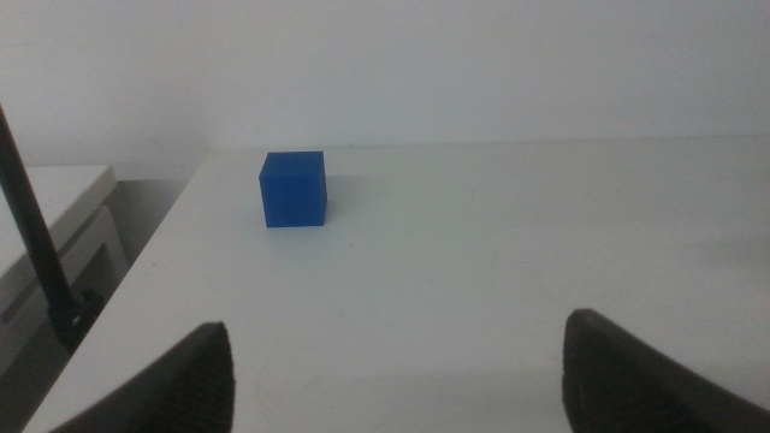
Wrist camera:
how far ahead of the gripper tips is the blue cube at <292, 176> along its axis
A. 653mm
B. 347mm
B. 347mm
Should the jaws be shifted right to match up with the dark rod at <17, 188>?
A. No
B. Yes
A. No
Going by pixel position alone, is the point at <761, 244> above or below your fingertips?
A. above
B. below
A. above
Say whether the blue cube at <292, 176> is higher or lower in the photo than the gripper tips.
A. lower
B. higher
B. higher
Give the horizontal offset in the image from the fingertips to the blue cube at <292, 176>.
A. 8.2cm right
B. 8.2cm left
B. 8.2cm left
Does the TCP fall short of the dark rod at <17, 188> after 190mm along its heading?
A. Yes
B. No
A. Yes
